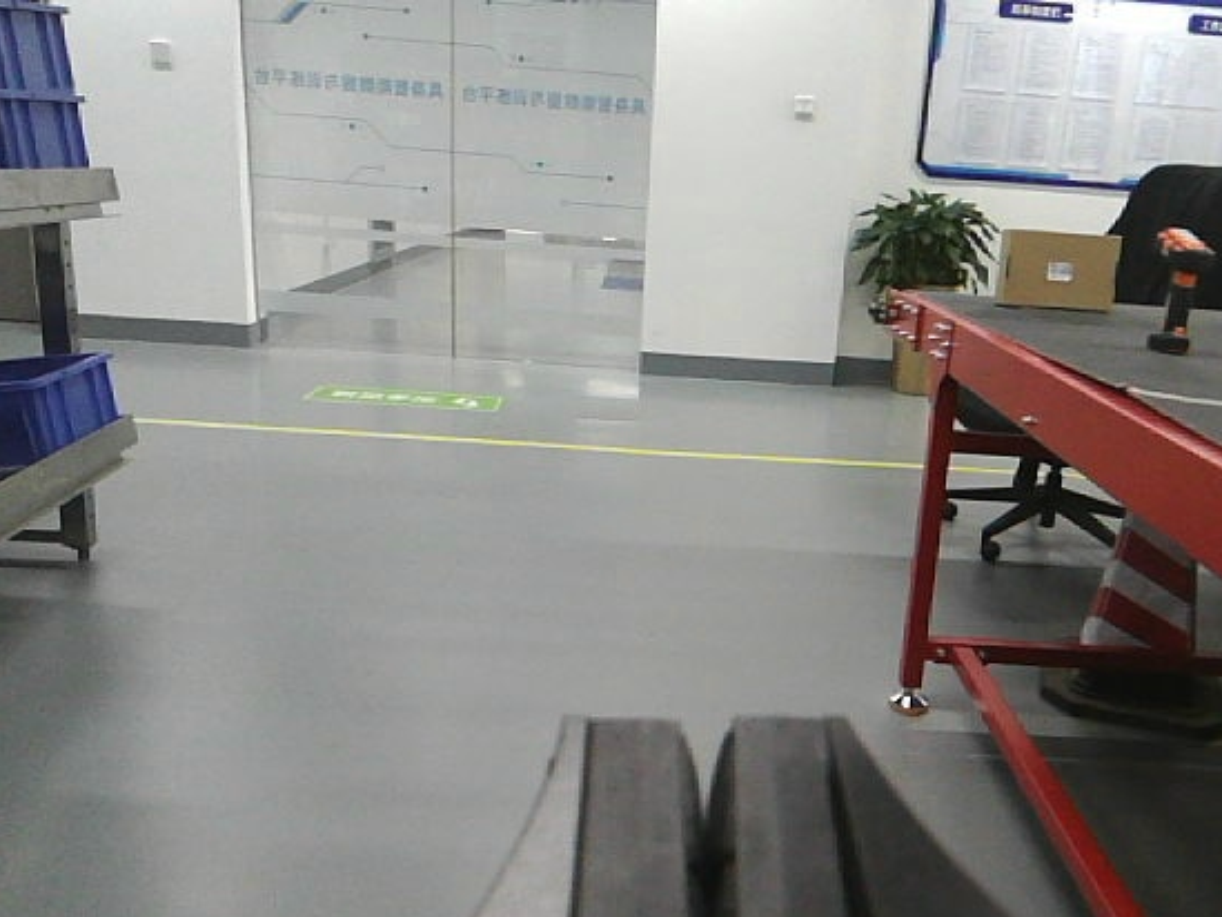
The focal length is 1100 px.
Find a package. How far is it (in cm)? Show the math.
Position in the image: (1049, 268)
Endpoints: (1056, 306), (1061, 235)
Apparent size = sqrt((1061 - 1056)^2 + (306 - 235)^2) = 71 px
True size: about 14.3 cm
Distance = focal length * true size / apparent size = 1100 * 14.3 / 71 = 221.5 cm
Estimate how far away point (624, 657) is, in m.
2.331
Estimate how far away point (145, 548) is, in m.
2.747
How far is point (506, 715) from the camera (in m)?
2.059
